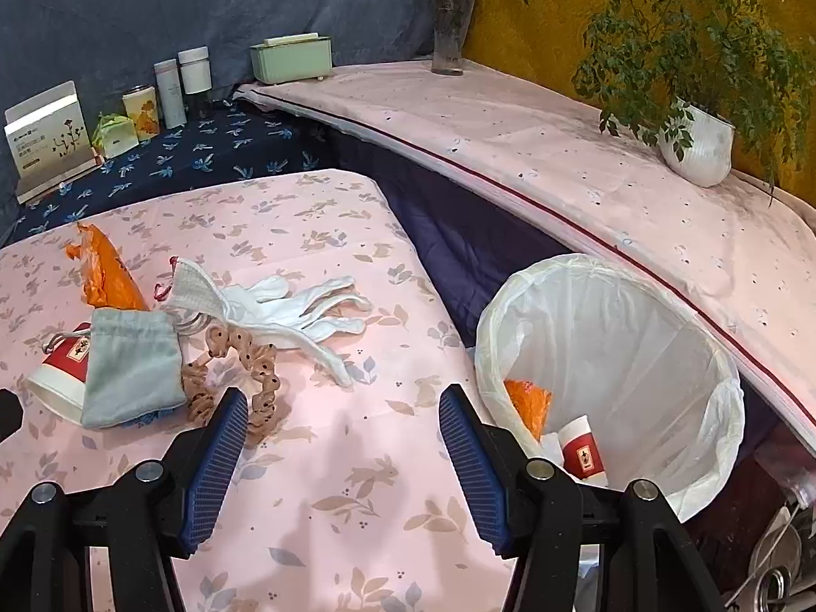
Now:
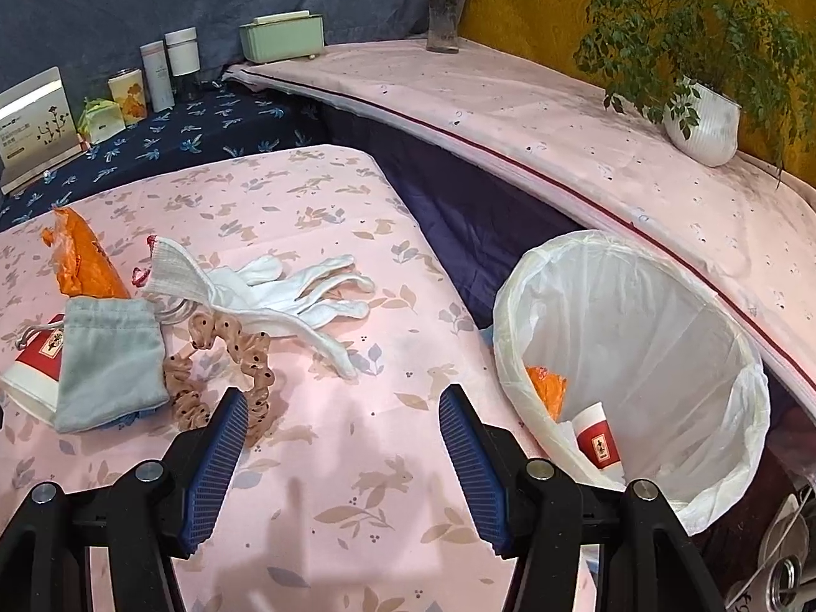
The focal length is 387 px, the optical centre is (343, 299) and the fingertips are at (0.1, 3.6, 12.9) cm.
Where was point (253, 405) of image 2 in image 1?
[261, 406]
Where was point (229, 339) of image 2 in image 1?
[241, 349]
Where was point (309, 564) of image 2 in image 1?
[305, 546]
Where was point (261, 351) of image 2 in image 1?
[269, 360]
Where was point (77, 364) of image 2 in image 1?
[102, 368]
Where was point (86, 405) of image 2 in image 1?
[110, 404]
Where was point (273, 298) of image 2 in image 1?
[280, 314]
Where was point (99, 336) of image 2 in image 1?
[122, 344]
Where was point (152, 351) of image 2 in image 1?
[170, 358]
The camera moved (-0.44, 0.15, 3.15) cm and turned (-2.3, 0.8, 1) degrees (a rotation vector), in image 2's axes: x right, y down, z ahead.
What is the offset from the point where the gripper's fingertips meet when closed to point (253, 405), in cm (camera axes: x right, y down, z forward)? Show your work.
In image 1: (261, 406)
Lens distortion: too large to triangulate
Depth by eye ≈ 18.8 cm
Right of the camera ≈ -4.5 cm
Down from the camera ≈ 5.4 cm
From the fingertips = (right, down, depth) - fingertips = (-4.5, 5.4, 18.8) - (0.1, 3.6, 12.9) = (-4.6, 1.8, 5.9) cm
Between the fingers? no
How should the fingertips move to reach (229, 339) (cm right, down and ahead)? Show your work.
In image 1: (241, 349)
Lens distortion: small
With the camera's turn undone = (241, 349) rotated by (2.3, -0.8, -1) degrees = (236, 335)
Disparity in x = 236 - 229 = 7 px, too small to triangulate
Depth by eye ≈ 20.2 cm
Right of the camera ≈ -6.1 cm
Down from the camera ≈ 2.1 cm
From the fingertips = (right, down, depth) - fingertips = (-6.1, 2.1, 20.2) - (0.1, 3.6, 12.9) = (-6.2, -1.5, 7.3) cm
Between the fingers? no
